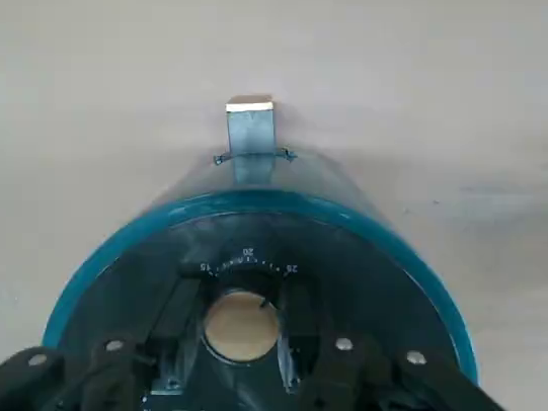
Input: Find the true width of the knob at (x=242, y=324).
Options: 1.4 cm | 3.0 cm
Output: 3.0 cm
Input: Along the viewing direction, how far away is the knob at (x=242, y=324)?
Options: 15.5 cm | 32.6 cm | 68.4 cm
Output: 15.5 cm
